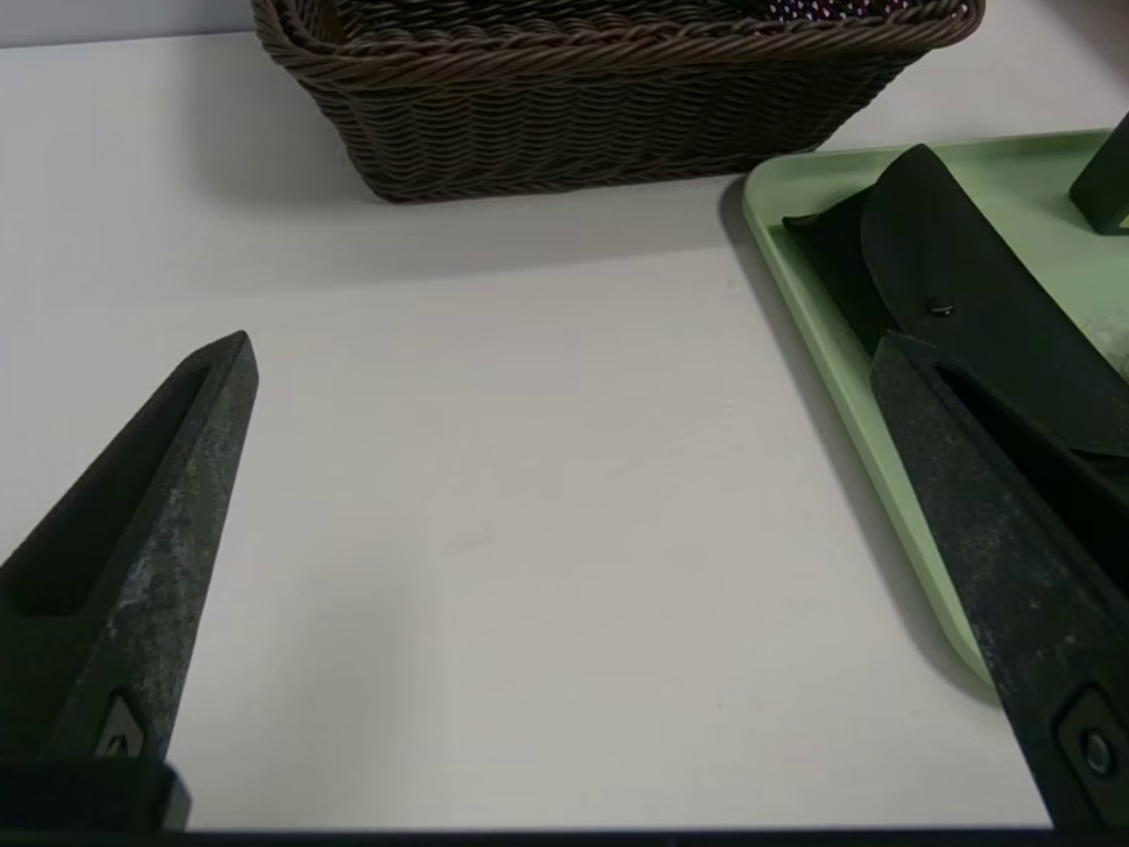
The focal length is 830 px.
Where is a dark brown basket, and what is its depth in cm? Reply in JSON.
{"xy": [523, 57], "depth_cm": 29.9}
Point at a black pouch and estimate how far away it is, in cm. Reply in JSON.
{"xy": [915, 265], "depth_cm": 33.2}
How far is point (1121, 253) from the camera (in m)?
0.384
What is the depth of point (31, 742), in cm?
6.0
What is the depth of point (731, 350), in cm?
34.6
